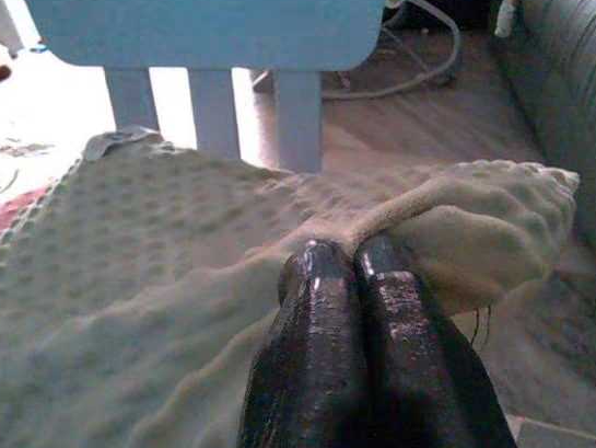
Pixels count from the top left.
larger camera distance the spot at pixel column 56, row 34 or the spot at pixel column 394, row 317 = the spot at pixel column 56, row 34
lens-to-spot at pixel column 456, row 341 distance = 2.5 inches
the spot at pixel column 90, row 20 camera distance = 16.7 inches
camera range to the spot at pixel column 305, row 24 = 15.4 inches
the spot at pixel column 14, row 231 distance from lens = 13.2 inches
